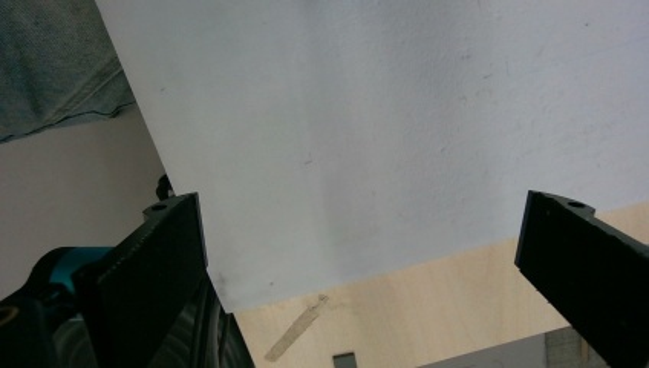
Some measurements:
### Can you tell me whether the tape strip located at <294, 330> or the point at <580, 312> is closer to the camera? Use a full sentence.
Comparing the tape strip located at <294, 330> and the point at <580, 312>, the smaller distance from the camera belongs to the point at <580, 312>.

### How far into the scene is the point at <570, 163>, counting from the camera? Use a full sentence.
The point at <570, 163> sits 25.3 centimeters from the camera.

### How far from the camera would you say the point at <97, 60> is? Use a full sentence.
Measured from the camera, the point at <97, 60> is 27.8 centimeters away.

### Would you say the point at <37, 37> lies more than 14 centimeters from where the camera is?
yes

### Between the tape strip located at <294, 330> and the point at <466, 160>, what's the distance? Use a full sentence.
The Euclidean distance from the tape strip located at <294, 330> to the point at <466, 160> measures 20.0 centimeters.

